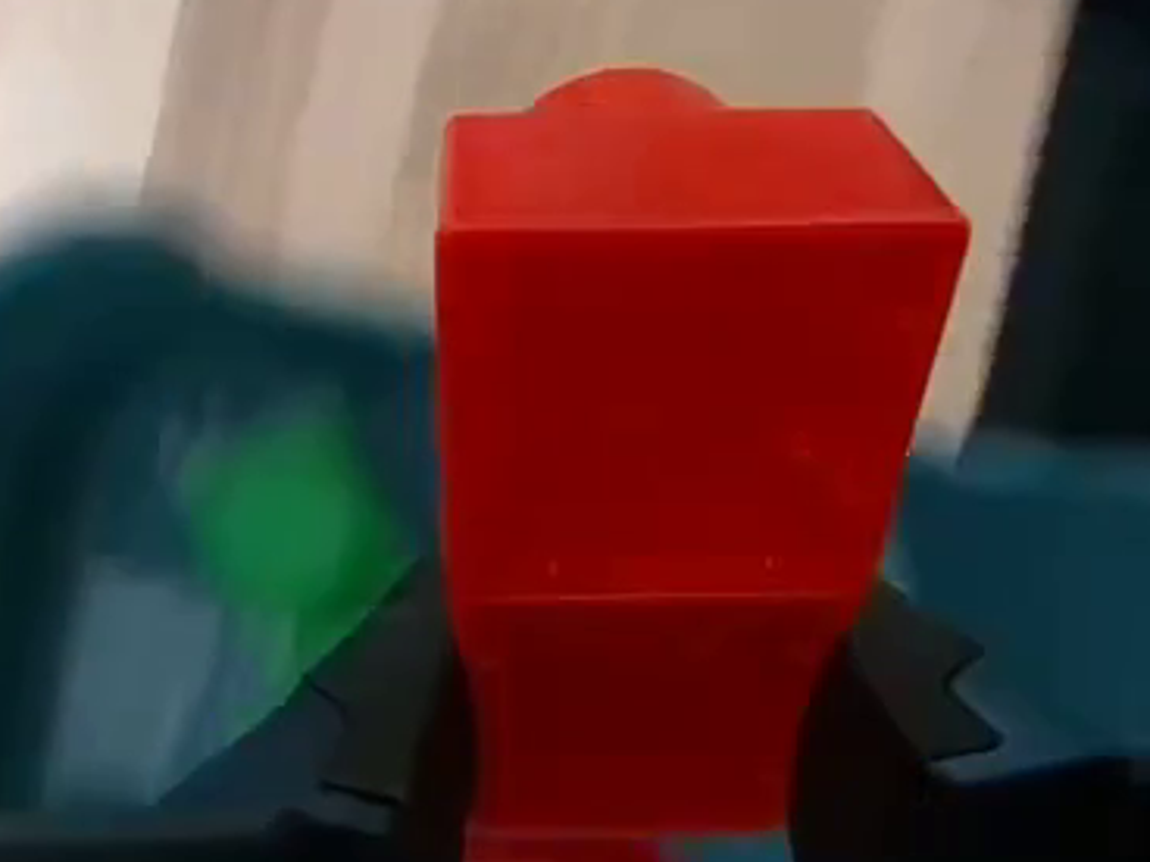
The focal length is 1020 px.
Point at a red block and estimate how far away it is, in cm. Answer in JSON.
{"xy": [685, 373], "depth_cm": 6.7}
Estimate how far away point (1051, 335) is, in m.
0.241
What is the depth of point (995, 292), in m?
0.236
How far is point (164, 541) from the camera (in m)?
0.197
